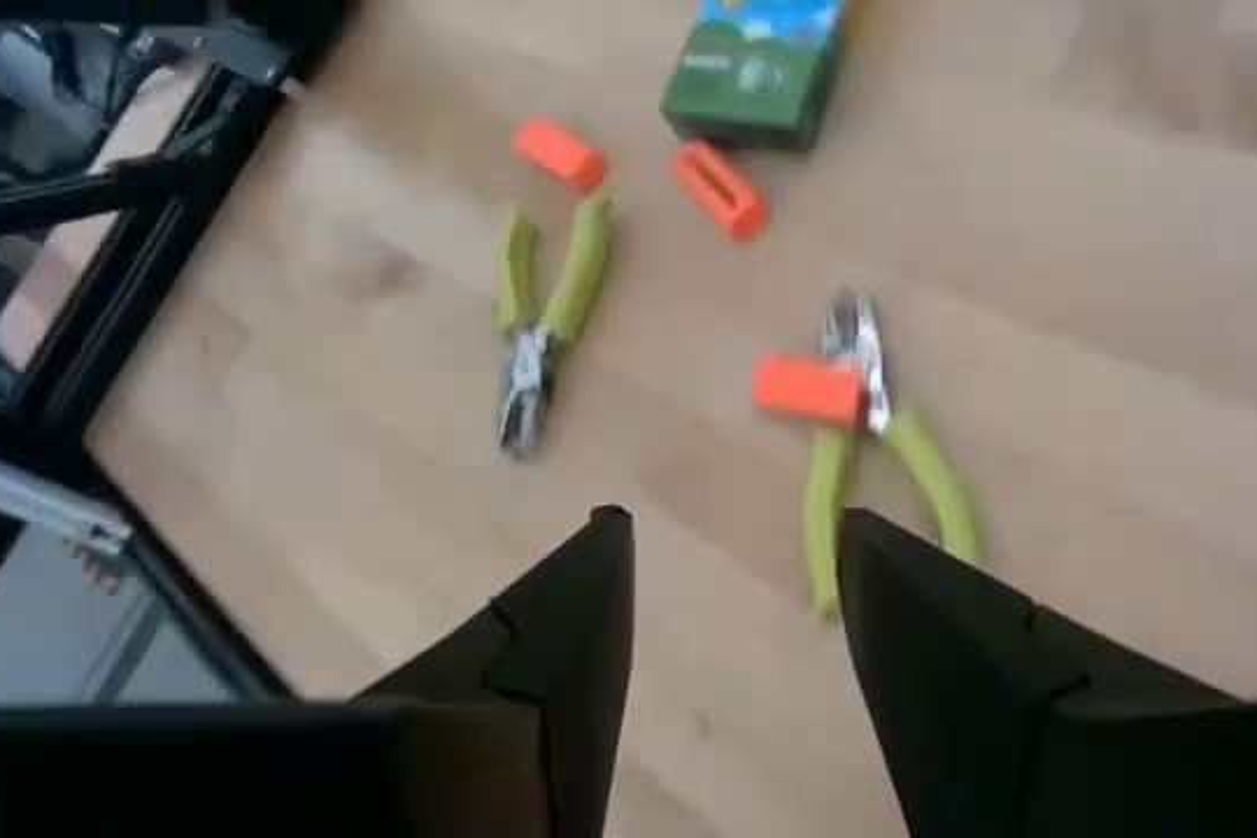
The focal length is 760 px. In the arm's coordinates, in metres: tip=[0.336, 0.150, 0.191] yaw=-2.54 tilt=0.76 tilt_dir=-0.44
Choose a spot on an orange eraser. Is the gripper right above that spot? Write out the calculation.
Orange eraser: at (545, 143)
Going straight down, the gripper lands at: (930, 594)
Offset right in the image ~ -0.179 m
Offset up in the image ~ 0.242 m
Image right, in the arm's axes = (cos(yaw), sin(yaw)) = (cos(-2.54), sin(-2.54)) = (-0.824, -0.566)
Image up, in the arm's axes = (-sin(yaw), cos(yaw)) = (0.566, -0.824)
Move = offset right * image right + offset up * image up = -0.179 * (-0.824, -0.566) + 0.242 * (0.566, -0.824) = (0.284, -0.098) m
Target = tip + move = (0.336, 0.150) + (0.284, -0.098) = (0.620, 0.052) m
Length of the move = sqrt(0.284**2 + (-0.098)**2) = 0.300 m
Lined up (within 0.02 m)? 0.300 >= 0.02, so no
